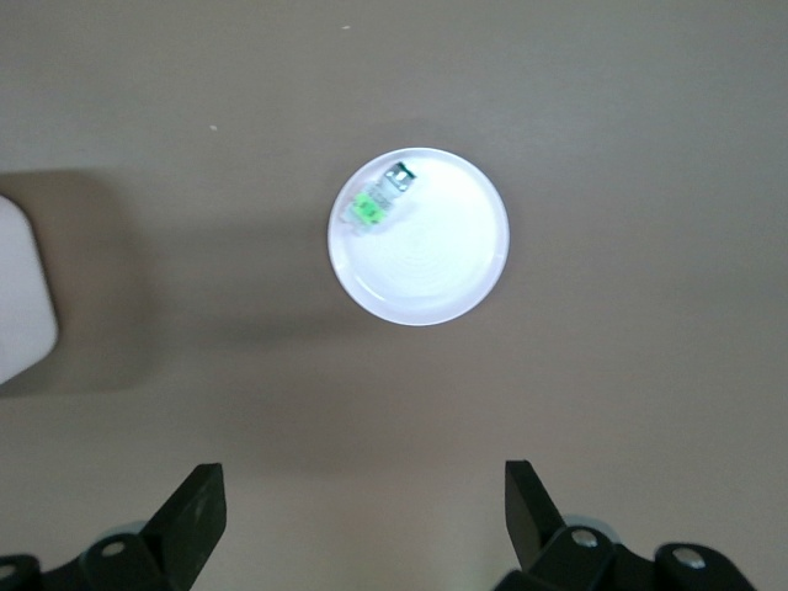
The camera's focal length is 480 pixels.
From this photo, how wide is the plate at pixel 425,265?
~7.3 in
